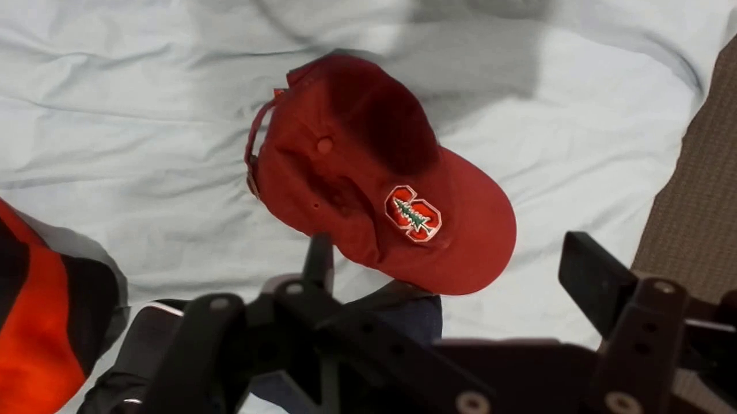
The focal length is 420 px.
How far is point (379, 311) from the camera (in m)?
0.410
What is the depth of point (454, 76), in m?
0.382
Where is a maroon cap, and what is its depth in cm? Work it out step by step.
Location: (357, 173)
Edge pixels: (338, 248), (430, 125)
Size in pixels = sqrt((430 - 338)^2 + (248 - 125)^2) = 154 px
Real size ≈ 13.2 cm
Distance = focal length * real size / size in pixels = 420 * 13.2 / 154 = 36.0 cm
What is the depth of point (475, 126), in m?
0.396
